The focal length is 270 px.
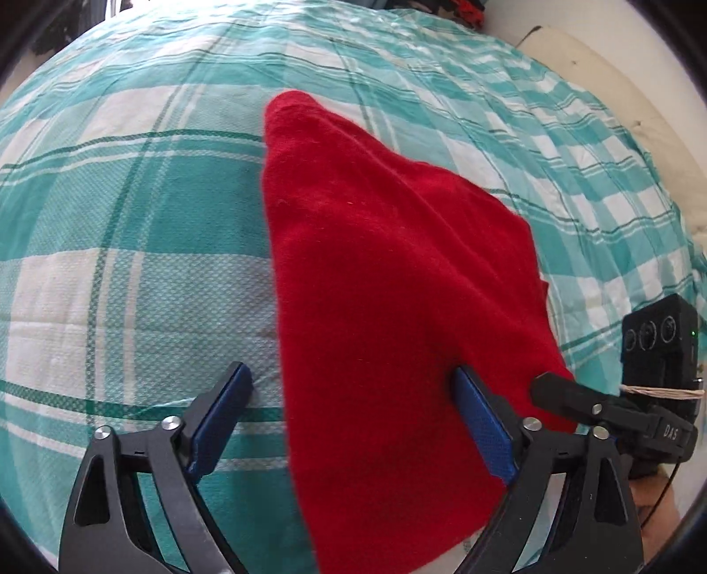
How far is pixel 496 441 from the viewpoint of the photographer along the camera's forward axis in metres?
0.069

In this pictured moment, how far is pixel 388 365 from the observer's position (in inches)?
3.96

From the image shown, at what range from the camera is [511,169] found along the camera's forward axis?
29.7 cm

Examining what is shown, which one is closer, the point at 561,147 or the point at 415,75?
the point at 415,75

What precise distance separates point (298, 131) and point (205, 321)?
10.0 centimetres

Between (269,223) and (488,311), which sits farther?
(488,311)

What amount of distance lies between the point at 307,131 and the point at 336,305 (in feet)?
0.286

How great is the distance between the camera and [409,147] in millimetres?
217

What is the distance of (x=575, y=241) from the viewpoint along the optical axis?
29.6 cm

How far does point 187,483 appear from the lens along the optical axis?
0.146 ft

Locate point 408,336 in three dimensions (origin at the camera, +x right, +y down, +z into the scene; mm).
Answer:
(23, 17, 105)

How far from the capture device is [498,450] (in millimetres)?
66

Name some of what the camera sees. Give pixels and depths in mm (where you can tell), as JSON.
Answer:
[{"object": "folded red garment", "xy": [388, 273], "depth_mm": 104}, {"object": "cream headboard", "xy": [617, 80]}, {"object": "teal-and-white checked bedsheet", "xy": [132, 220], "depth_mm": 108}]

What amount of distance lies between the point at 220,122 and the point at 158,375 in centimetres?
17.0

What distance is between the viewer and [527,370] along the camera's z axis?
0.411 feet

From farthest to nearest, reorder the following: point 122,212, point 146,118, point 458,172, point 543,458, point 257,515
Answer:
point 458,172, point 146,118, point 122,212, point 257,515, point 543,458

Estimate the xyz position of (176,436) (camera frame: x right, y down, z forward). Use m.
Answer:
(-0.052, 0.043, 0.061)

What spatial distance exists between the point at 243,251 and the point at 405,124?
21.6cm
